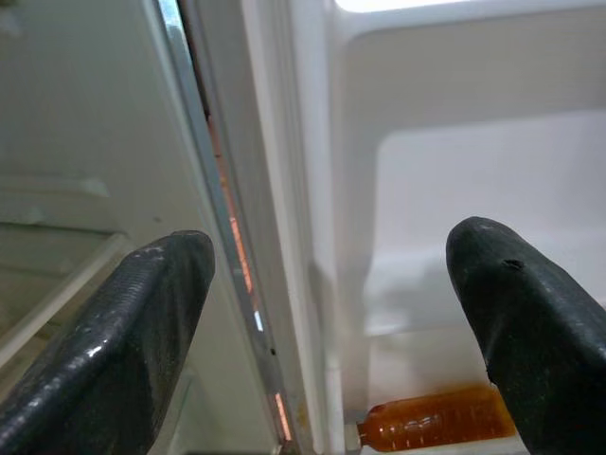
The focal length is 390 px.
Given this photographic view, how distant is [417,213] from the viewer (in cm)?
30.0

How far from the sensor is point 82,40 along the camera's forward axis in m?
0.232

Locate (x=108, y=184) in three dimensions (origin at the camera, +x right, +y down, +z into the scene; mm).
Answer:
(-158, -34, 306)

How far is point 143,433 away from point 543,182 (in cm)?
30.8

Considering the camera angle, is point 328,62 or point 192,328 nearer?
point 192,328

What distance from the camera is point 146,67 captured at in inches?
9.20

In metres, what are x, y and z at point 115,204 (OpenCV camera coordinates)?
(-0.158, -0.019, 0.319)

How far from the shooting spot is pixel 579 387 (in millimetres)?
58

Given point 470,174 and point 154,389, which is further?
point 470,174

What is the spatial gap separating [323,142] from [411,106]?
101 mm

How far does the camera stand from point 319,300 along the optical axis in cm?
23.8

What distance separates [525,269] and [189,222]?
277 millimetres

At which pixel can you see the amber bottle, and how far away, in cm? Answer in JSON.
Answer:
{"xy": [436, 419], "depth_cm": 47.3}

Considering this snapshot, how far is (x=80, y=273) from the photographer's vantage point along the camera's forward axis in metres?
0.313

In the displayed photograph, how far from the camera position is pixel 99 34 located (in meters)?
0.228

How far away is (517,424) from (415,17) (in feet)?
0.593

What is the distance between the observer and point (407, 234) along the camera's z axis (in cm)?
31.3

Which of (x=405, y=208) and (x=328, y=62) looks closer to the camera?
(x=328, y=62)
